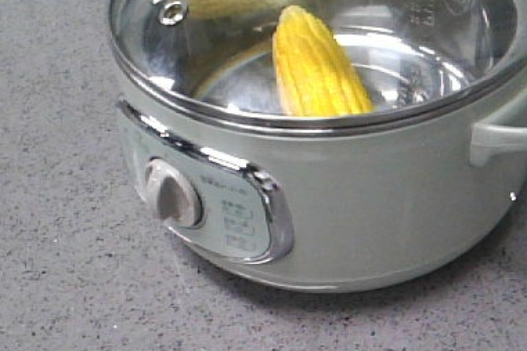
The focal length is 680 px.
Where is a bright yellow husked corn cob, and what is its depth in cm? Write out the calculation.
Pixel: (317, 82)
Edge pixels: (275, 66), (347, 57)
Size in the image = √((347 − 275)² + (66 − 57)²) = 73 px
Real size ≈ 4.5 cm
Distance = focal length × real size / size in the image = 680 × 4.5 / 73 = 41.9 cm
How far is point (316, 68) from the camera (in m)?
0.407
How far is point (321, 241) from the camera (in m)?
0.346
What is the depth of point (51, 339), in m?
0.403
